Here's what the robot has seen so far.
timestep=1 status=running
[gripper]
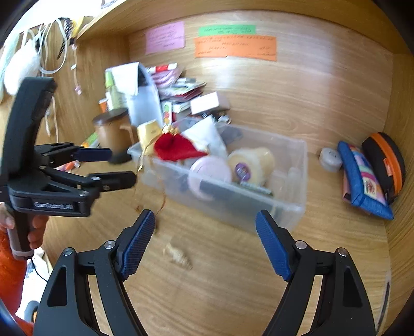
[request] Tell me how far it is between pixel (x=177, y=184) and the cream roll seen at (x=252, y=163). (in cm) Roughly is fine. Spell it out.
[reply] eleven centimetres
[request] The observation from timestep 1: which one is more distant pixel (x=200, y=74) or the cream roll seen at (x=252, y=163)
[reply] pixel (x=200, y=74)
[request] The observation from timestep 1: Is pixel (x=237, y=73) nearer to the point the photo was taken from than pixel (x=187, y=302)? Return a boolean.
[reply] false
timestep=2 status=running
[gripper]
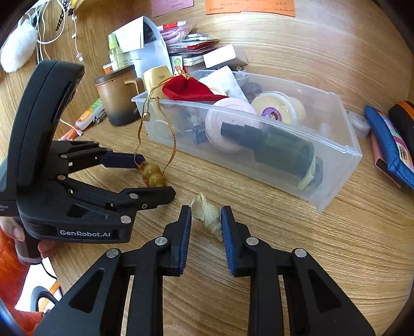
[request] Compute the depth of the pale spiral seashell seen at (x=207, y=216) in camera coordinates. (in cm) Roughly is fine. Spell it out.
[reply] twelve centimetres
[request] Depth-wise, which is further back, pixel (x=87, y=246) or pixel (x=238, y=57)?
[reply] pixel (x=238, y=57)
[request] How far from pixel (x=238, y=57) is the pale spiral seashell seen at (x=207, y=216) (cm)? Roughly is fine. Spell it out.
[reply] thirty centimetres
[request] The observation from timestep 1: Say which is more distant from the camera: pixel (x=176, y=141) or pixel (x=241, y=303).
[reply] pixel (x=176, y=141)
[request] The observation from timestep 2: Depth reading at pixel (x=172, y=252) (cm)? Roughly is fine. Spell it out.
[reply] seven centimetres
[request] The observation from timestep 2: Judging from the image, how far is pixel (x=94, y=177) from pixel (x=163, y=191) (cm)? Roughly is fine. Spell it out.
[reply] fourteen centimetres
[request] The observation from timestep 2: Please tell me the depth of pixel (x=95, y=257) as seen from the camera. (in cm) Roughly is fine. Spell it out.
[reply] eleven centimetres
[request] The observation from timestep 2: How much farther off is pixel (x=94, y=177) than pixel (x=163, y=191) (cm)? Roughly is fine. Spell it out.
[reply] five centimetres
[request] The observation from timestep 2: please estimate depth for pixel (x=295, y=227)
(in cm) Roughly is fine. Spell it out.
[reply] twelve centimetres
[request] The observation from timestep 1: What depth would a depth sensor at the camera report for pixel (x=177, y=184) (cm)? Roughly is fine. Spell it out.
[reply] twenty-two centimetres
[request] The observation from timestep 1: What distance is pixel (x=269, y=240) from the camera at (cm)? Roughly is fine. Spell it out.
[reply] eight centimetres
